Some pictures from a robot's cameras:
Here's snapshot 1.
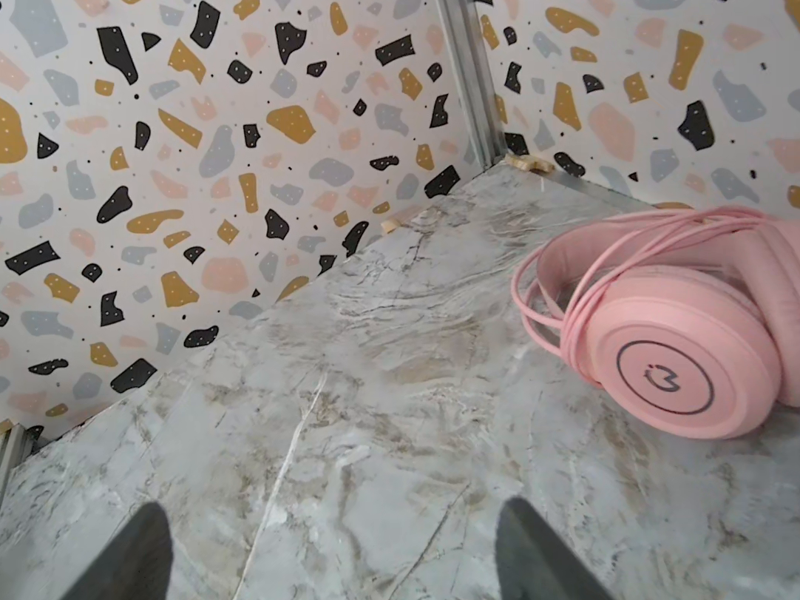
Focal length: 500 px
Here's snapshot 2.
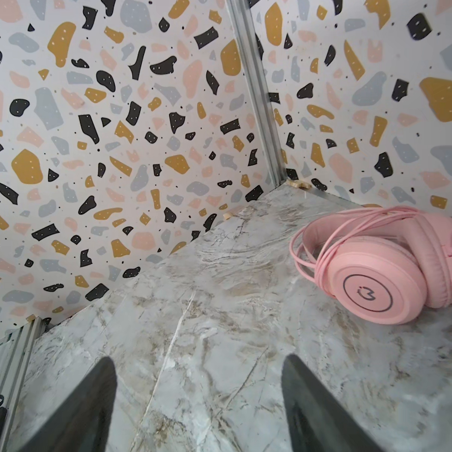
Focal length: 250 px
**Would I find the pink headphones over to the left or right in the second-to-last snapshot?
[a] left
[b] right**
[b] right

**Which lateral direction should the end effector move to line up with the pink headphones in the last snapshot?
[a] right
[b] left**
[a] right

